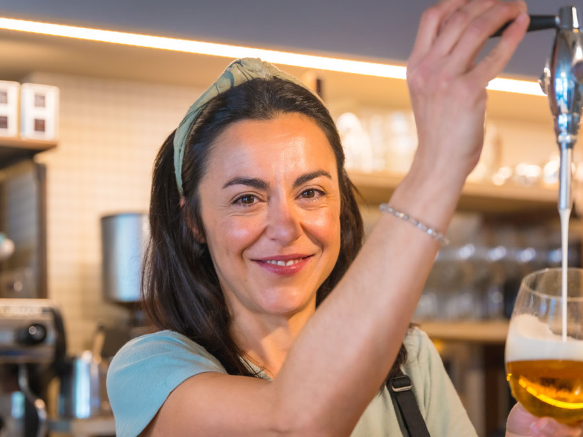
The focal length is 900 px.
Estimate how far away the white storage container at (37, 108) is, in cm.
337.1
